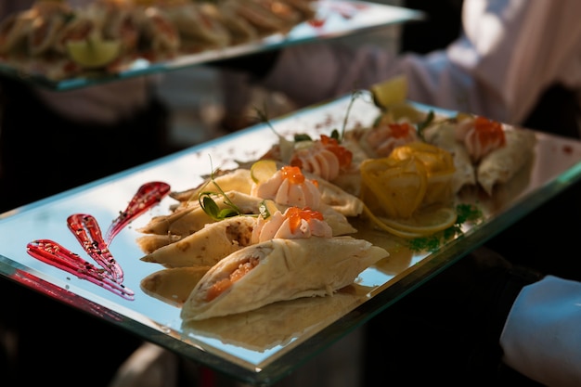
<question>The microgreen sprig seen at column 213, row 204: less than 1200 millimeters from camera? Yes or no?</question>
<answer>yes</answer>
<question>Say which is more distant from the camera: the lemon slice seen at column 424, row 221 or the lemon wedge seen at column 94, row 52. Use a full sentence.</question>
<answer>Between the lemon slice seen at column 424, row 221 and the lemon wedge seen at column 94, row 52, the object deeper in the scene is the lemon wedge.</answer>
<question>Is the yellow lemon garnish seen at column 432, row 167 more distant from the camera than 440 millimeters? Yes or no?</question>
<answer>yes</answer>
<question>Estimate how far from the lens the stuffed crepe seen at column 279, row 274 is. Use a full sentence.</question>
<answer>The estimated depth of the stuffed crepe seen at column 279, row 274 from the camera is 696 millimeters.</answer>
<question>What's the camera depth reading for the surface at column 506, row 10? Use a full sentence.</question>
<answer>The surface at column 506, row 10 sits 1356 millimeters from the camera.</answer>
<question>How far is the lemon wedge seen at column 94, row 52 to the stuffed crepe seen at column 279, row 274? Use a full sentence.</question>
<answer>The distance separating the lemon wedge seen at column 94, row 52 and the stuffed crepe seen at column 279, row 274 is roughly 441 millimeters.</answer>
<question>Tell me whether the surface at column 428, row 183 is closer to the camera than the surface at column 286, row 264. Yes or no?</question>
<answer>no</answer>
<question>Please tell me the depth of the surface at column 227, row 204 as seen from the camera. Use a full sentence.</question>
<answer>The camera is separated from the surface at column 227, row 204 by 768 millimeters.</answer>
